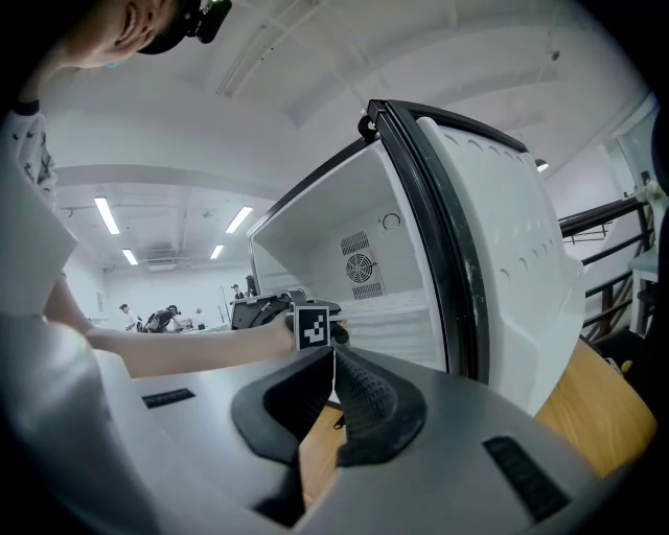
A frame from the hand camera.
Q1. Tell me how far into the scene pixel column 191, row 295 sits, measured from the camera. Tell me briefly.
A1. Its depth is about 3.36 meters.

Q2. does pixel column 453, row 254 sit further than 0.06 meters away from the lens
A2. Yes

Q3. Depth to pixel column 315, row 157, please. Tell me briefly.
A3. Roughly 2.26 meters.

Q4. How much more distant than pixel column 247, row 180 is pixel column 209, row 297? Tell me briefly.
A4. About 2.45 meters further away.

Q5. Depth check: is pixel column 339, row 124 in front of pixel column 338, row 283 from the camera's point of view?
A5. No

